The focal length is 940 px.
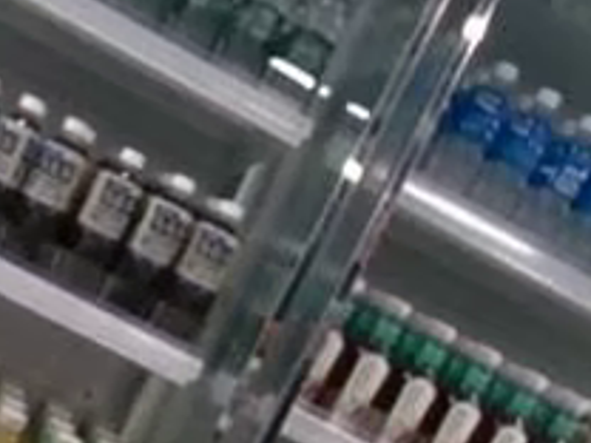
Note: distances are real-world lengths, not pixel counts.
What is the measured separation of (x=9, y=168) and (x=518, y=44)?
32.98 inches

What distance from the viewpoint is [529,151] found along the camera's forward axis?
1418 mm

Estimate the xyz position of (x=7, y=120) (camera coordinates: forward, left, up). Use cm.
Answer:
(114.2, 35.4, 12.9)

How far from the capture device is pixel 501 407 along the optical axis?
137.0cm

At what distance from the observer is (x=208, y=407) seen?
1108mm

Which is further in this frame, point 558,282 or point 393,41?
point 558,282

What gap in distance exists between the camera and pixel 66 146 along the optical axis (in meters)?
1.173

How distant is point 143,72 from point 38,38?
168 millimetres

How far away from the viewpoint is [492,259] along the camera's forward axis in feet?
4.651

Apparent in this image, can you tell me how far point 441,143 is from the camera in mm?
1373

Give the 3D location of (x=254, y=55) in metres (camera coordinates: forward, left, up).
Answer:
(1.300, 0.061, 0.217)

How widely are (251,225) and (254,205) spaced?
0.031 metres

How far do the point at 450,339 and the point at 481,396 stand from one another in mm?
97

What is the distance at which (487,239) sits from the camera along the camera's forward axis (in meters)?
1.371

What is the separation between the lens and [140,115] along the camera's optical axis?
144.0 cm

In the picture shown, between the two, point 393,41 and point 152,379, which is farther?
point 152,379

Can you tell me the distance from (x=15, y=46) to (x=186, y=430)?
66.7 centimetres

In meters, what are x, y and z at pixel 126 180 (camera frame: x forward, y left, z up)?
(1.192, 0.213, 0.054)

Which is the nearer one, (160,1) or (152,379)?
(160,1)

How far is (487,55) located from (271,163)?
0.462m

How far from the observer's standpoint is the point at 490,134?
1402 mm
